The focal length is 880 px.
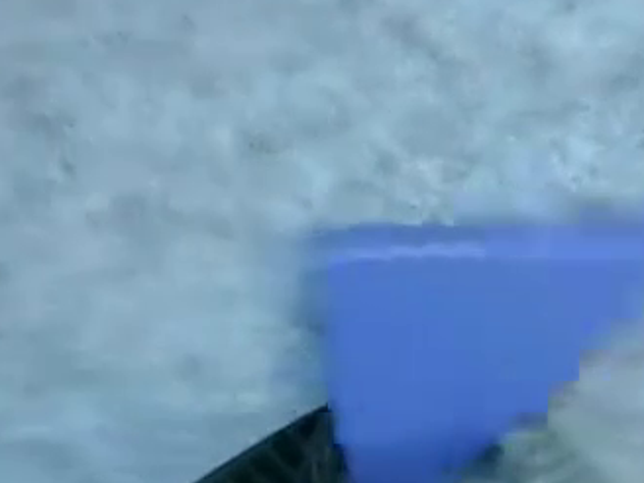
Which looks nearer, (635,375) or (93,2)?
(93,2)

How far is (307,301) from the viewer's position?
0.379 ft

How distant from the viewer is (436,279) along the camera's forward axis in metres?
0.11

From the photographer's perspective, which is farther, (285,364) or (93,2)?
(285,364)

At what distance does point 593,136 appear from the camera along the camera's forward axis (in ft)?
0.35

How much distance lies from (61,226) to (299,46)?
3.6cm

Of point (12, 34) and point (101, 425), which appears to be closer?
point (12, 34)

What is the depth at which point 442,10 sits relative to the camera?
0.10m

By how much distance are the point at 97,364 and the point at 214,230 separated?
0.03 m

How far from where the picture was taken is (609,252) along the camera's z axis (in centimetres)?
11.2

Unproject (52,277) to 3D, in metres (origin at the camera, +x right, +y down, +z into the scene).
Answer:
(-0.033, 0.005, 0.113)

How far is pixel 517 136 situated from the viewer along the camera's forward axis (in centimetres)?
10.6

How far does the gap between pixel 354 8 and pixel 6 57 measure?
0.126 ft

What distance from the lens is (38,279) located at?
113 mm

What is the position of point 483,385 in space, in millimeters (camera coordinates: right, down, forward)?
(22, 20, 119)

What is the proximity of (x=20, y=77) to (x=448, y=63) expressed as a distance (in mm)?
48

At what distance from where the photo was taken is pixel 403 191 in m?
0.11

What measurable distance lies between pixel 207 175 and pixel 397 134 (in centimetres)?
2.3

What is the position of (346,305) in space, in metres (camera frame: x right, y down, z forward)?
(0.003, 0.008, 0.116)

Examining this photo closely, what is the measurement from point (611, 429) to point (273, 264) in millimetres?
54

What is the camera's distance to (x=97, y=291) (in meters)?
0.11
